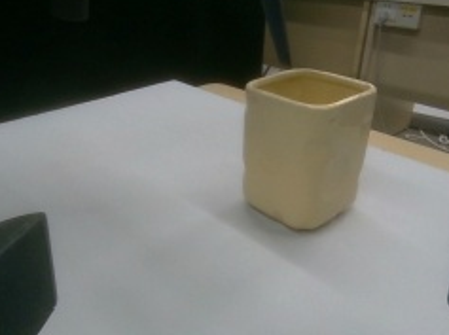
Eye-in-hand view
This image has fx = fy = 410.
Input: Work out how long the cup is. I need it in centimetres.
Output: Around 13.7cm
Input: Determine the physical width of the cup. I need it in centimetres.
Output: Around 9.7cm
